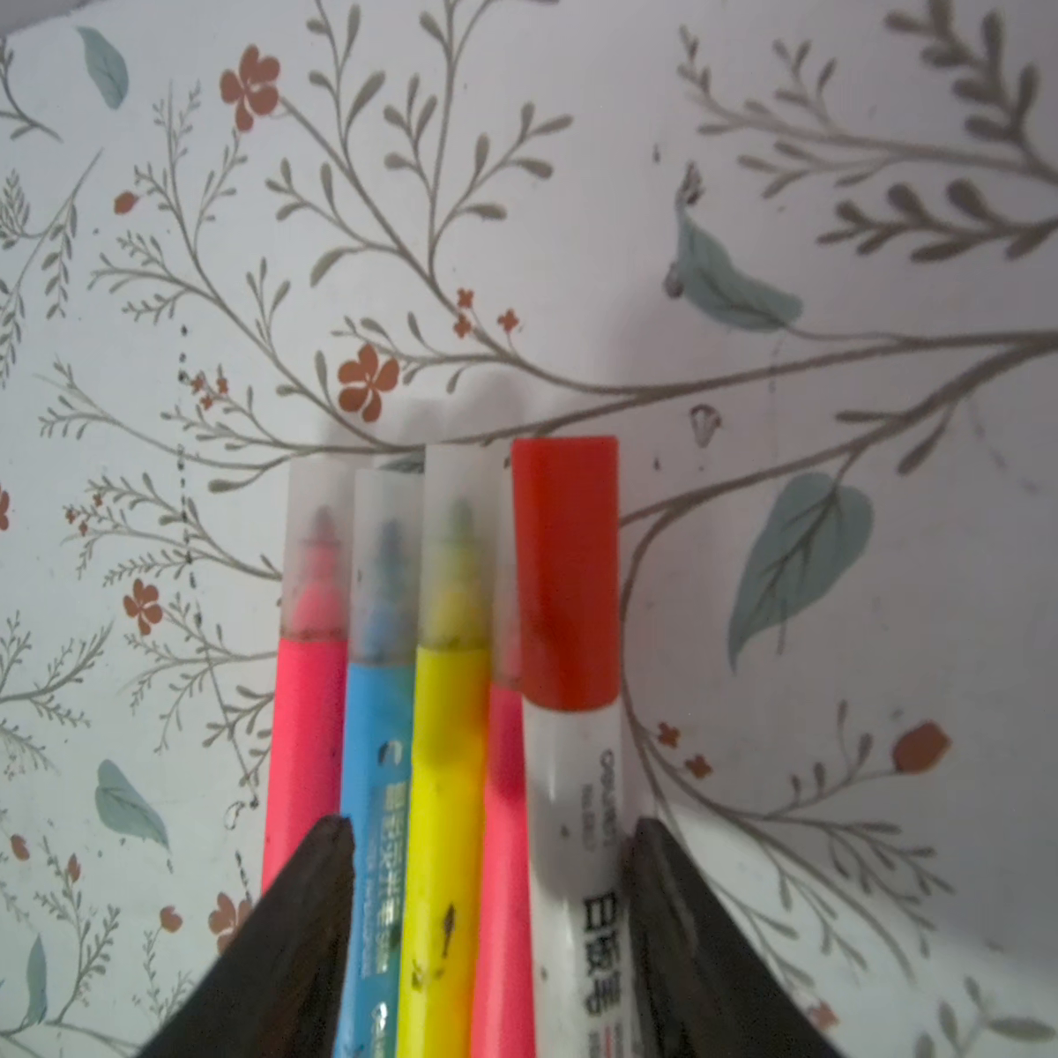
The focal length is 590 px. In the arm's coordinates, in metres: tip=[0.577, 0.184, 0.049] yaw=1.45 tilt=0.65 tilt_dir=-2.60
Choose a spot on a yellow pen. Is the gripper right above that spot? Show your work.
Yellow pen: pixel (445, 778)
Where the gripper would land: (500, 831)
Error right in the picture ≈ -0.011 m
Error up in the picture ≈ 0.006 m
Picture right, in the arm's axes = (cos(yaw), sin(yaw)) = (cos(1.45), sin(1.45)) = (0.121, 0.993)
Picture up, in the arm's axes = (-sin(yaw), cos(yaw)) = (-0.993, 0.121)
Move = error right × picture right + error up × picture up = -0.011 × (0.121, 0.993) + 0.006 × (-0.993, 0.121) = (-0.007, -0.010) m
Goal = tip + move = (0.577, 0.184) + (-0.007, -0.010) = (0.570, 0.174) m
Distance to move = √((-0.007)² + (-0.010)²) = 0.012 m
Lined up (within 0.02 m)? 0.012 < 0.02, so yes
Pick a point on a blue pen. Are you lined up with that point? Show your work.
Blue pen: pixel (377, 761)
Where the gripper would land: (500, 831)
Error right in the picture ≈ -0.027 m
Error up in the picture ≈ 0.006 m
Picture right, in the arm's axes = (cos(yaw), sin(yaw)) = (cos(1.45), sin(1.45)) = (0.121, 0.993)
Picture up, in the arm's axes = (-sin(yaw), cos(yaw)) = (-0.993, 0.121)
Move = error right × picture right + error up × picture up = -0.027 × (0.121, 0.993) + 0.006 × (-0.993, 0.121) = (-0.009, -0.026) m
Goal = tip + move = (0.577, 0.184) + (-0.009, -0.026) = (0.568, 0.158) m
Distance to move = √((-0.009)² + (-0.026)²) = 0.028 m
Lined up (within 0.02 m)? 0.028 ≥ 0.02, so no
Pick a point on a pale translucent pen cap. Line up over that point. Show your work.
Pale translucent pen cap: pixel (317, 549)
Where the gripper would land: (500, 831)
Error right in the picture ≈ -0.046 m
Error up in the picture ≈ 0.044 m
Picture right, in the arm's axes = (cos(yaw), sin(yaw)) = (cos(1.45), sin(1.45)) = (0.121, 0.993)
Picture up, in the arm's axes = (-sin(yaw), cos(yaw)) = (-0.993, 0.121)
Move = error right × picture right + error up × picture up = -0.046 × (0.121, 0.993) + 0.044 × (-0.993, 0.121) = (-0.049, -0.040) m
Goal = tip + move = (0.577, 0.184) + (-0.049, -0.040) = (0.528, 0.144) m
Distance to move = √((-0.049)² + (-0.040)²) = 0.063 m
Lined up to begin with (within 0.02 m)? 0.063 ≥ 0.02, so no
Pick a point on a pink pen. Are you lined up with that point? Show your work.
Pink pen: pixel (304, 733)
Where the gripper would land: (500, 831)
Error right in the picture ≈ -0.046 m
Error up in the picture ≈ 0.008 m
Picture right, in the arm's axes = (cos(yaw), sin(yaw)) = (cos(1.45), sin(1.45)) = (0.121, 0.993)
Picture up, in the arm's axes = (-sin(yaw), cos(yaw)) = (-0.993, 0.121)
Move = error right × picture right + error up × picture up = -0.046 × (0.121, 0.993) + 0.008 × (-0.993, 0.121) = (-0.014, -0.045) m
Goal = tip + move = (0.577, 0.184) + (-0.014, -0.045) = (0.563, 0.139) m
Distance to move = √((-0.014)² + (-0.045)²) = 0.047 m
Lined up (within 0.02 m)? 0.047 ≥ 0.02, so no
